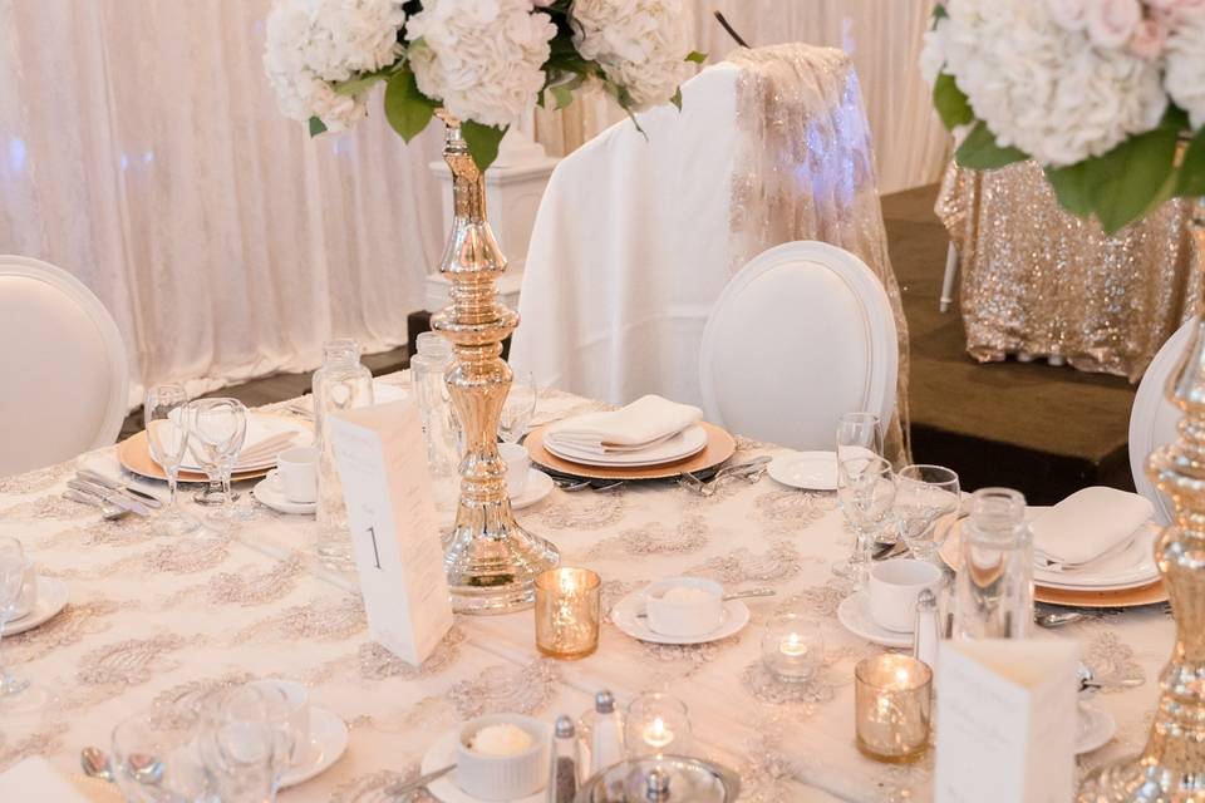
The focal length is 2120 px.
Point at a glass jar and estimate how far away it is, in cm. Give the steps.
Position in the image: (332, 399)
Endpoints: (329, 565), (344, 339)
Apparent span = √((344 − 329)² + (565 − 339)²) = 226 px
True span ≈ 31.2 cm
Depth = focal length × true span ÷ apparent span = 2120 × 31.2 ÷ 226 = 292.7 cm
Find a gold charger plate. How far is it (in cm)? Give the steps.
Position in the image: (1066, 595)
Endpoints: (938, 552), (1166, 600)
Apparent span = √((1166 − 938)² + (600 − 552)²) = 233 px
True span ≈ 29.5 cm
Depth = focal length × true span ÷ apparent span = 2120 × 29.5 ÷ 233 = 268.4 cm
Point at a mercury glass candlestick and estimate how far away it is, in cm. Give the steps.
Position in the image: (476, 402)
Endpoints: (453, 119), (495, 612)
Apparent span = √((495 − 453)² + (612 − 119)²) = 495 px
True span ≈ 66.1 cm
Depth = focal length × true span ÷ apparent span = 2120 × 66.1 ÷ 495 = 283.1 cm
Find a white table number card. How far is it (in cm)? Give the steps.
Position in the image: (393, 527)
Endpoints: (373, 407), (418, 663)
Apparent span = √((418 − 373)² + (663 − 407)²) = 260 px
True span ≈ 31.8 cm
Depth = focal length × true span ÷ apparent span = 2120 × 31.8 ÷ 260 = 259.3 cm
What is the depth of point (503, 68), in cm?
254.5
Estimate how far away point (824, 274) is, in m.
3.760
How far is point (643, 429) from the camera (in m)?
3.258
